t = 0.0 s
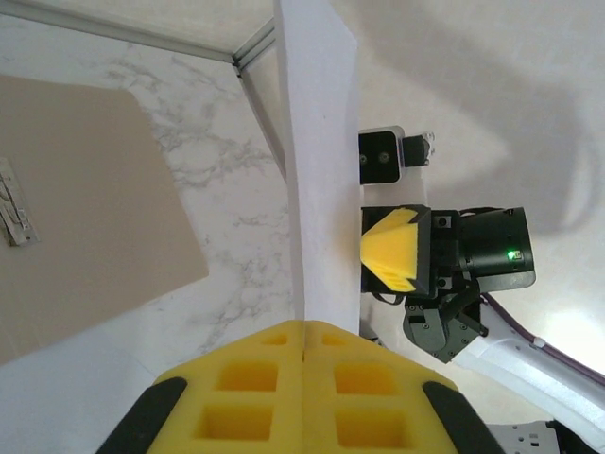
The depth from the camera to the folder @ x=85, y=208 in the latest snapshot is 0.445 m.
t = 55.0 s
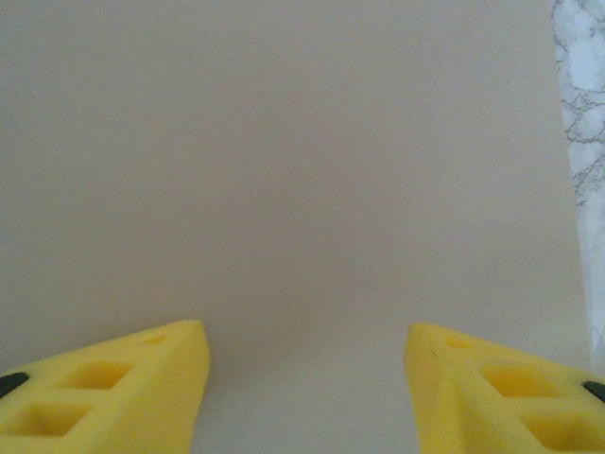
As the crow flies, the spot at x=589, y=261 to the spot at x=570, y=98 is 0.072 m.
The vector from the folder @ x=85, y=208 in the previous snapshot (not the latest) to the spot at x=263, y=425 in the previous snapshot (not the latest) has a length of 0.467 m.
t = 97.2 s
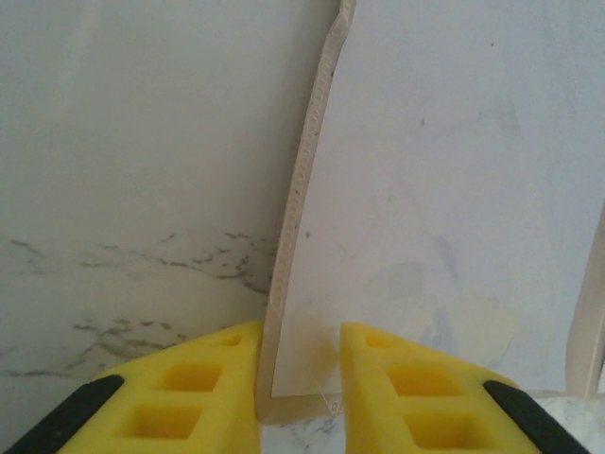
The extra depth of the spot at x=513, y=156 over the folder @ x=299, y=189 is 0.060 m.
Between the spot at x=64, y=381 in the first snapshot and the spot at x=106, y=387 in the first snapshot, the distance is 0.044 m.
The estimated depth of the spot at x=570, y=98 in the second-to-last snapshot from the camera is 0.156 m.
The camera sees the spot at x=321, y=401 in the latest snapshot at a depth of 0.108 m.
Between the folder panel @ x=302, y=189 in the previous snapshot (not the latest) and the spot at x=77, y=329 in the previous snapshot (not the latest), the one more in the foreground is the spot at x=77, y=329 in the previous snapshot (not the latest).
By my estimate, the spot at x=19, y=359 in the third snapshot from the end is 0.346 m from the camera.
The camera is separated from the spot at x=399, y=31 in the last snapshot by 0.114 m.
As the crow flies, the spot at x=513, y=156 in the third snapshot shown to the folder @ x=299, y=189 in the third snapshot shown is 0.112 m.
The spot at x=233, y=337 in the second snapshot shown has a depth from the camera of 0.096 m.
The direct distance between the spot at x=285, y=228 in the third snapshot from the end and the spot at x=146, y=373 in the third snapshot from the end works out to 0.389 m.
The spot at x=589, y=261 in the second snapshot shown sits 0.164 m from the camera.
